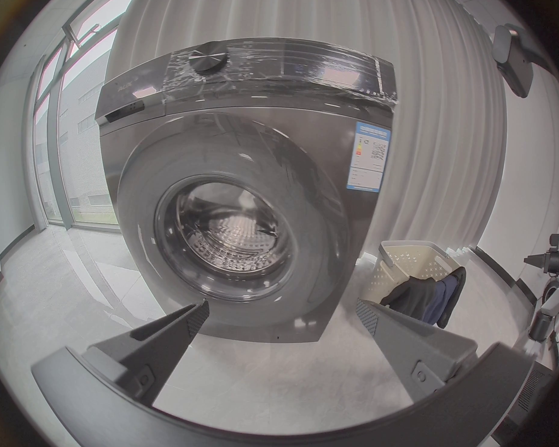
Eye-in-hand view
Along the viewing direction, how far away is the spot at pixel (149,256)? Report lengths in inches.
11.7 in
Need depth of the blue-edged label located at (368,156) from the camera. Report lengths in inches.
8.9 in
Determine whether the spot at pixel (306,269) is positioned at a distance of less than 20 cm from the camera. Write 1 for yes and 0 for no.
0
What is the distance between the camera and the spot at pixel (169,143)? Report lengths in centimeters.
20.1 cm
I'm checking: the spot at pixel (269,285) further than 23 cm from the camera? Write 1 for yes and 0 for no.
1
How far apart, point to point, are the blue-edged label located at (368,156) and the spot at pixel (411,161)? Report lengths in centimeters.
81.5 cm
